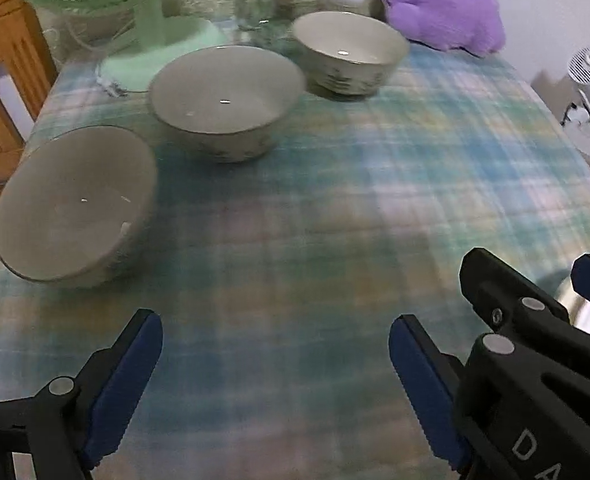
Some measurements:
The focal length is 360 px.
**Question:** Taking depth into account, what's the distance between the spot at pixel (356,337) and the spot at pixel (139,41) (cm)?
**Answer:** 41.1 cm

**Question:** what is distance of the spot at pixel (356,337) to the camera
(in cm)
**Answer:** 23.8 cm

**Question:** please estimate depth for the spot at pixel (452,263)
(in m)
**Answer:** 0.273 m

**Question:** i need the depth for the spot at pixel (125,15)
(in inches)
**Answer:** 16.2 in

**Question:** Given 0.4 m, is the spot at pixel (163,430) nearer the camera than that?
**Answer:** yes

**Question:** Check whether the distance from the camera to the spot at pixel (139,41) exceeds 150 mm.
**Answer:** yes

